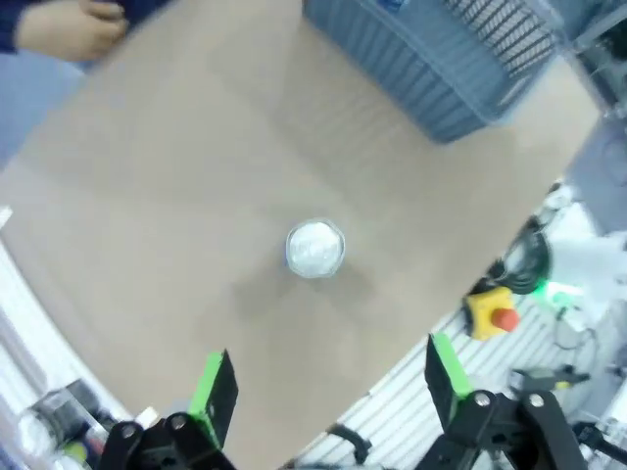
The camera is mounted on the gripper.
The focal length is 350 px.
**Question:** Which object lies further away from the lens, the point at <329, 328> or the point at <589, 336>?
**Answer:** The point at <589, 336>

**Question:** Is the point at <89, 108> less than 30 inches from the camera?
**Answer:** Yes

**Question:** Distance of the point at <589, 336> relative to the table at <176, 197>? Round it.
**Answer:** About 34 inches

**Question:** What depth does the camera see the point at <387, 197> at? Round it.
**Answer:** About 17 inches

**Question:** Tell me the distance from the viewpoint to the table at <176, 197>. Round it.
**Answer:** About 16 inches

